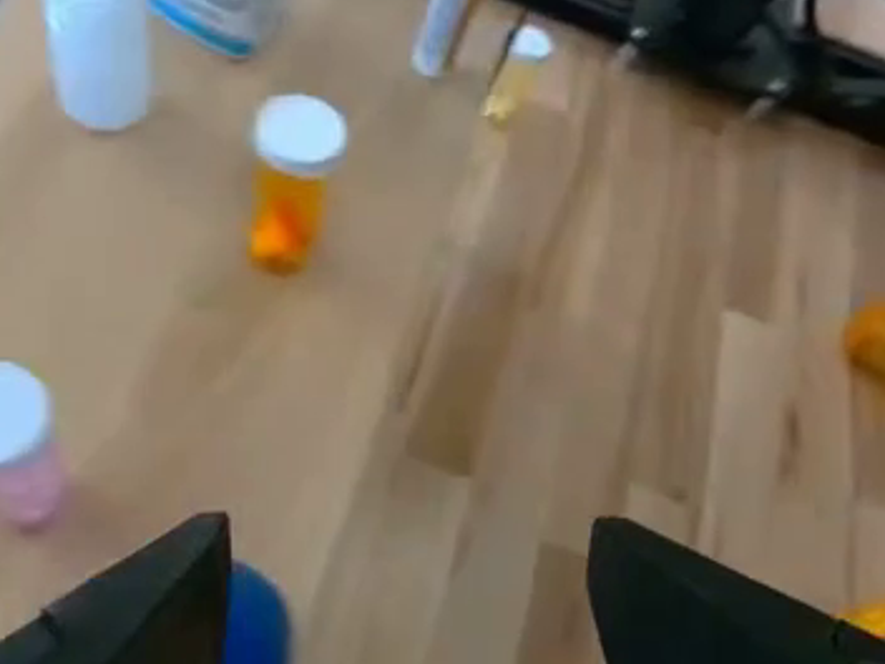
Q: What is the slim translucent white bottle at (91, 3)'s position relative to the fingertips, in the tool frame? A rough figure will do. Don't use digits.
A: nine centimetres to the left, nine centimetres up, nineteen centimetres forward
